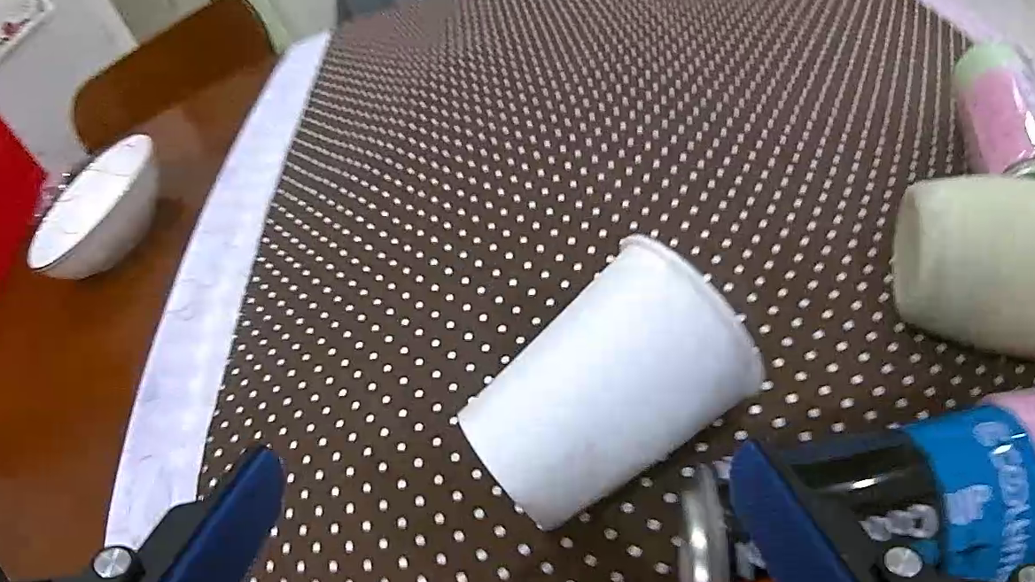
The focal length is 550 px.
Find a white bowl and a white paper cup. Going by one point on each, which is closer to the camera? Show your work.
White bowl: at (79, 248), depth ≈ 36.2 cm
White paper cup: at (649, 356), depth ≈ 15.9 cm
Depths: 15.9 < 36.2
Closer to the camera: white paper cup
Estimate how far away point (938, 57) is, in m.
0.308
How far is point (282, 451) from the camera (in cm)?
25.0
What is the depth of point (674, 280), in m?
0.164
